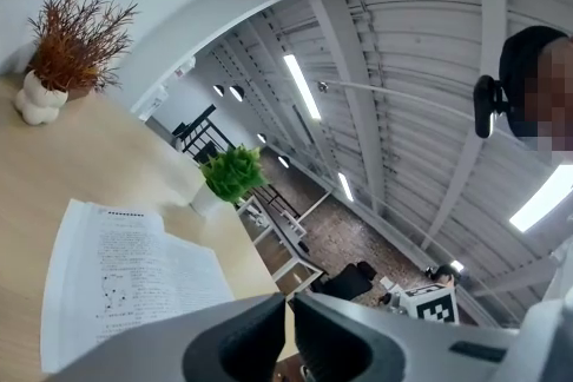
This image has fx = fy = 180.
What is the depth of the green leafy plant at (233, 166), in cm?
58.5
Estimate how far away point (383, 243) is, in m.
4.238
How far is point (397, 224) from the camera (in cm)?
408.6
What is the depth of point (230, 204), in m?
0.970
